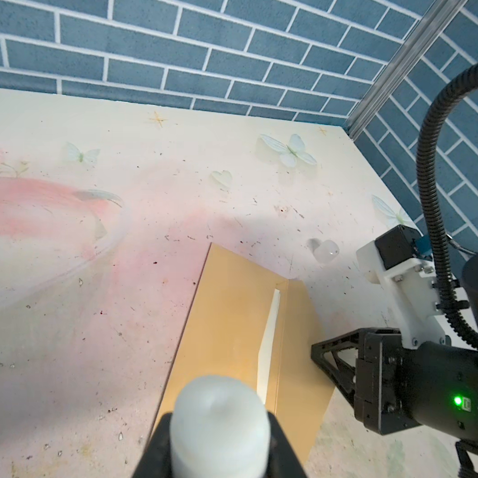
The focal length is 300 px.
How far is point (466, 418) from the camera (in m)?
0.190
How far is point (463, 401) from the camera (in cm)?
19.1
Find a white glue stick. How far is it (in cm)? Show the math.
Pixel: (219, 423)
Endpoints: (169, 435), (270, 435)
Apparent size = 270 - 169 = 101 px
Real size ≈ 2.4 cm
Depth = focal length * real size / apparent size = 300 * 2.4 / 101 = 7.1 cm
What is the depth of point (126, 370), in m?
0.273
